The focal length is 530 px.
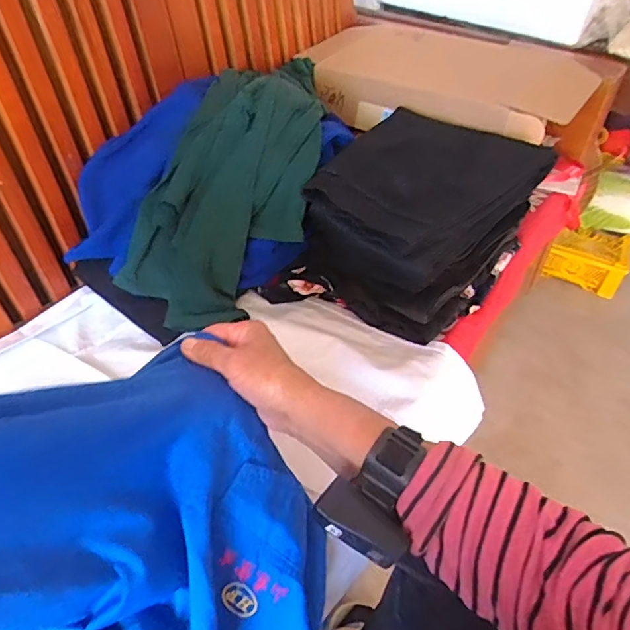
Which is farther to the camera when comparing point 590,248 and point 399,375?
point 590,248

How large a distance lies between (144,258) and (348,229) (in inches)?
10.23

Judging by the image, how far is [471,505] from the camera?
0.364 metres

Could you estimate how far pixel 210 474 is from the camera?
0.408 metres

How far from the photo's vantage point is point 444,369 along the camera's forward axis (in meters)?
0.657

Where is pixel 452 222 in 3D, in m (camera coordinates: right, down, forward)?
(0.157, -0.106, 0.605)

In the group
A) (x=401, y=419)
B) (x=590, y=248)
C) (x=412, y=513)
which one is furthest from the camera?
(x=590, y=248)

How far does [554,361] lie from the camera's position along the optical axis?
1.114 metres

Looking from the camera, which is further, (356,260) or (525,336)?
(525,336)

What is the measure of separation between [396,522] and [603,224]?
49.60 inches

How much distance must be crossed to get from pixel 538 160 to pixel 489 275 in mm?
171

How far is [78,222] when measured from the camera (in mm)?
719

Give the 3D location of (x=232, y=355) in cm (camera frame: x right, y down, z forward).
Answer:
(-6.7, 3.3, 42.9)

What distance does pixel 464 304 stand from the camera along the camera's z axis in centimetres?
71.9

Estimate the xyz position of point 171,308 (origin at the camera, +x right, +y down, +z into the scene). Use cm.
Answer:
(-18.4, -0.9, 68.2)

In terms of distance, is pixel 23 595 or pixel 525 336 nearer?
pixel 23 595

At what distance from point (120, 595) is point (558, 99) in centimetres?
92.3

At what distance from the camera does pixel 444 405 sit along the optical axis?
63.8cm

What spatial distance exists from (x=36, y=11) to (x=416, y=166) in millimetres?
478

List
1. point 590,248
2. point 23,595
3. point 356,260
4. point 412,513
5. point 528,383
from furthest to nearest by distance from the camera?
1. point 590,248
2. point 528,383
3. point 356,260
4. point 412,513
5. point 23,595

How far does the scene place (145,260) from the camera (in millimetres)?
674

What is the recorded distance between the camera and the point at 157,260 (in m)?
0.671

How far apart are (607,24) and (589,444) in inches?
37.53
